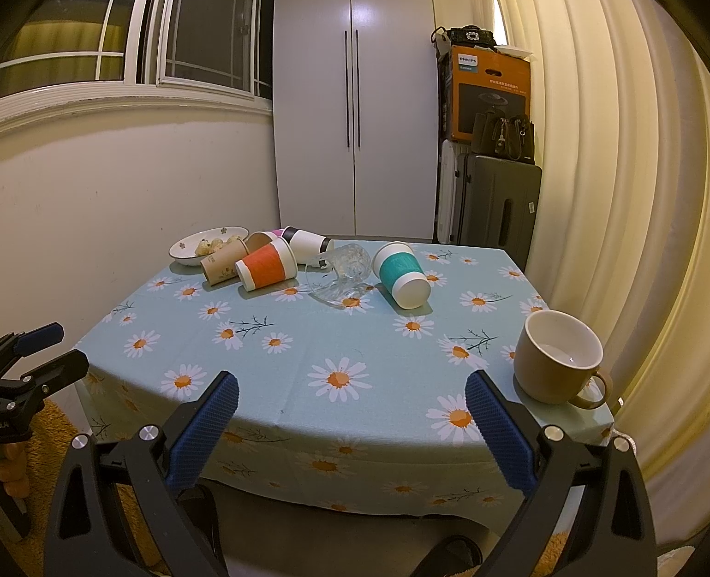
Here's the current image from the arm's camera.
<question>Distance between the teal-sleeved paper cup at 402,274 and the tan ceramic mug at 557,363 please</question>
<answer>Roughly 240 mm.</answer>
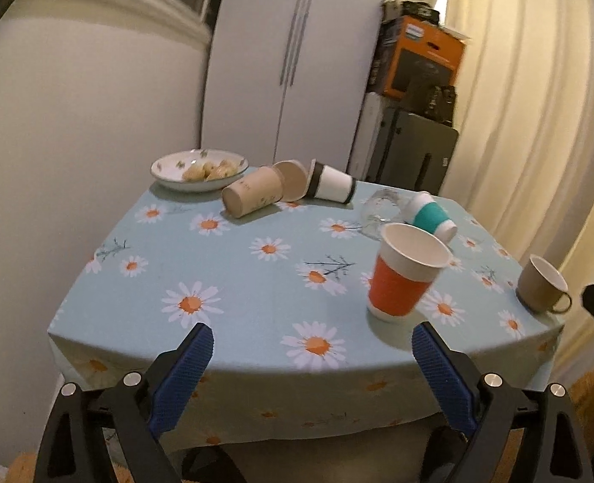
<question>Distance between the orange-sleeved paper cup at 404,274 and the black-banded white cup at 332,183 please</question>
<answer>Roughly 283 mm.</answer>
